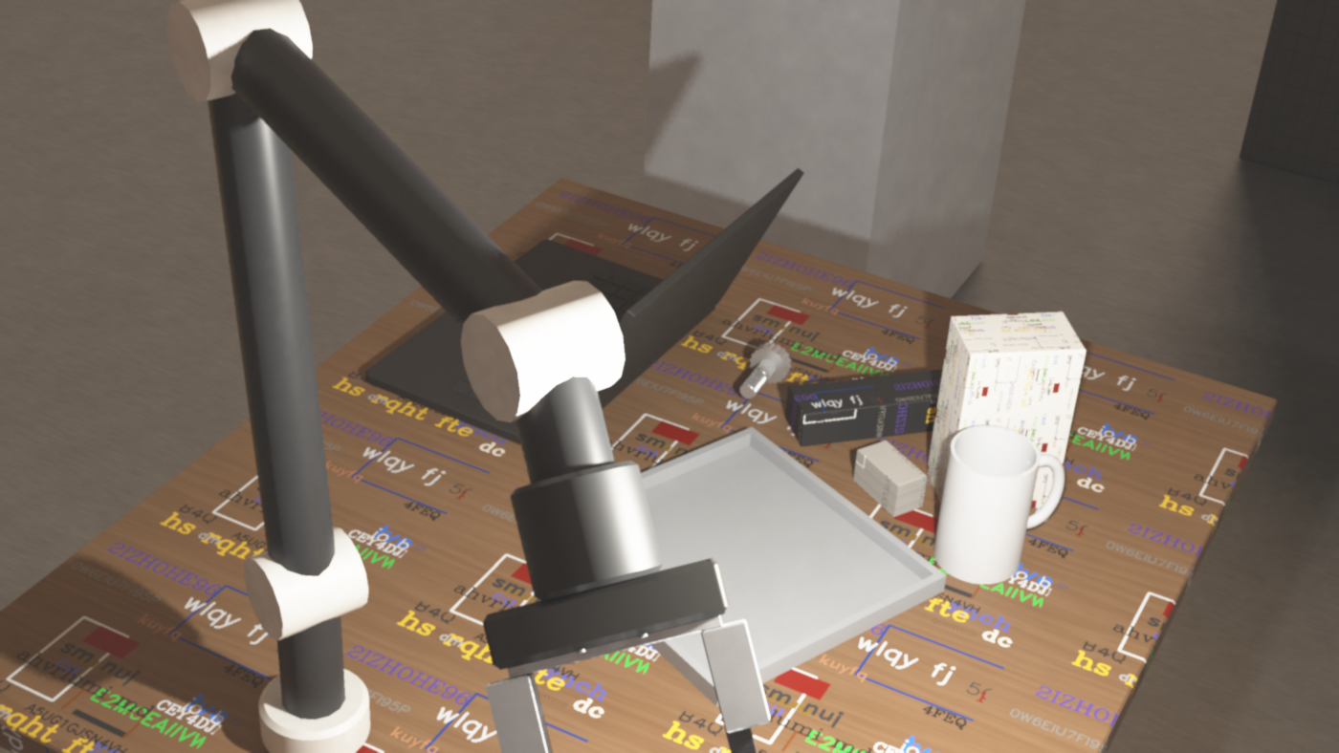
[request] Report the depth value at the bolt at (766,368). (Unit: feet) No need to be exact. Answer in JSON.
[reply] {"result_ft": 6}
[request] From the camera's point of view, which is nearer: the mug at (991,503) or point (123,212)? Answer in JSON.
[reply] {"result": "mug at (991,503)"}
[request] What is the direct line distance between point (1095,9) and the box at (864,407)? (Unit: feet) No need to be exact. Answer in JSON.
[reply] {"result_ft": 9}
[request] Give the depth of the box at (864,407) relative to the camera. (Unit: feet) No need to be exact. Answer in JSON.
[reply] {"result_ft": 6}
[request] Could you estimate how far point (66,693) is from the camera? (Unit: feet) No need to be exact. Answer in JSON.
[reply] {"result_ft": 5}
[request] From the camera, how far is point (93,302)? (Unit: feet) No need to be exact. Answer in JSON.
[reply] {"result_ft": 10}
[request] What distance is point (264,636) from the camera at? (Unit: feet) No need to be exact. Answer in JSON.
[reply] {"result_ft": 5}
